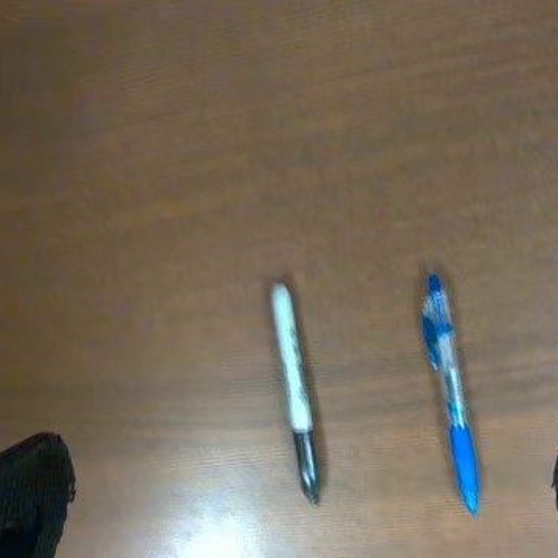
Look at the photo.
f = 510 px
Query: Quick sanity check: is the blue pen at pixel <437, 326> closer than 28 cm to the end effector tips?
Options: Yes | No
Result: Yes
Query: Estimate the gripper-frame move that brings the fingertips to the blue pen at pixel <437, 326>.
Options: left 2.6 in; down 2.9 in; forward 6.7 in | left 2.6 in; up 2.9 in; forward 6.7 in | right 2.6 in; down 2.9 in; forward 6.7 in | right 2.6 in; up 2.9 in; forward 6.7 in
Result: right 2.6 in; down 2.9 in; forward 6.7 in
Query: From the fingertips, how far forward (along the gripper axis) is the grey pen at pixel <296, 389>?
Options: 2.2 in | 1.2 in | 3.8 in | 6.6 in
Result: 6.6 in
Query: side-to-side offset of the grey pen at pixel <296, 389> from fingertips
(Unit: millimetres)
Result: left 13 mm
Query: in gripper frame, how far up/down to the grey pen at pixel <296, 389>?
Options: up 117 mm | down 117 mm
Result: down 117 mm
